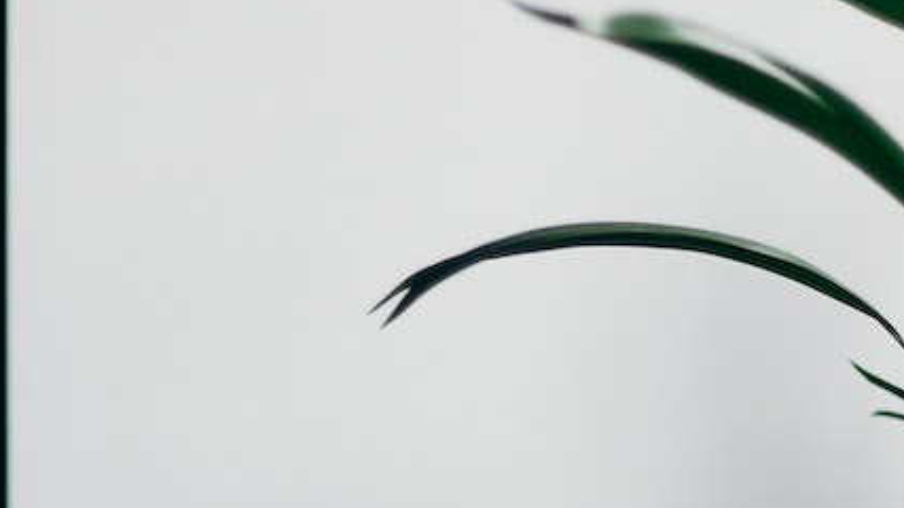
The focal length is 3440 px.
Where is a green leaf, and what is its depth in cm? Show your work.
Position in the image: (627, 242)
Edge pixels: (399, 282), (898, 329)
Size in the image = √((898 − 399)² + (329 − 282)²) = 501 px
Real size ≈ 13.8 cm
Distance from the camera = focal length × real size / size in the image = 3440 × 13.8 / 501 = 94.8 cm
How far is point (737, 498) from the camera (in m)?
1.127
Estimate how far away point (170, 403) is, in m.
1.043
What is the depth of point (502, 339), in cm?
108.8
